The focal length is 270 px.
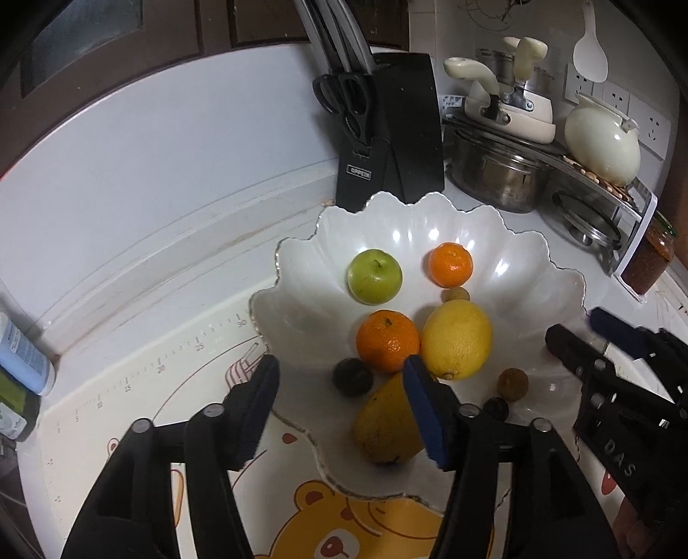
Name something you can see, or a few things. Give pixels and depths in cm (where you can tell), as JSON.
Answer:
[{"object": "black knife block", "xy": [389, 129], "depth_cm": 24.7}, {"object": "white scalloped bowl", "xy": [538, 275], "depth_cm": 21.5}, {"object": "mango", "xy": [383, 424], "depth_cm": 13.3}, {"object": "lemon", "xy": [457, 338], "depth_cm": 16.0}, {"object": "green apple", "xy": [374, 277], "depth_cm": 21.6}, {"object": "bear-print mat", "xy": [327, 529]}]

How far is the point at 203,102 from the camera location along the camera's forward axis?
0.208 m

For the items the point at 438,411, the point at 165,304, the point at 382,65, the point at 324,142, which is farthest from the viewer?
the point at 324,142

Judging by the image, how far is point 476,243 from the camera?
0.256 meters

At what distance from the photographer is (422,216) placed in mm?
266

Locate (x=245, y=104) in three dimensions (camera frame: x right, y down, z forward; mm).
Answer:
(-113, -223, 241)

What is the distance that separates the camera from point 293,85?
0.258 m

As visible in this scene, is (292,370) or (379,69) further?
(379,69)

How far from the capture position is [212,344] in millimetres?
230

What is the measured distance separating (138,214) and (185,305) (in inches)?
5.02

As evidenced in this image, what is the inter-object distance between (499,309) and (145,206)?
0.408 m

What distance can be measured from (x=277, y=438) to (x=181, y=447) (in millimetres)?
126

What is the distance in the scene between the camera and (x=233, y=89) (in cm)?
21.9

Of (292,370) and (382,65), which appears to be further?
(382,65)

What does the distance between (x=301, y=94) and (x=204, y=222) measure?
0.689ft

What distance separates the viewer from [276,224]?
0.360m

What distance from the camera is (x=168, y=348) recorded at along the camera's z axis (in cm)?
22.6

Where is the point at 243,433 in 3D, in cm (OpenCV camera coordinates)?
(-2.9, 4.3, 6.8)
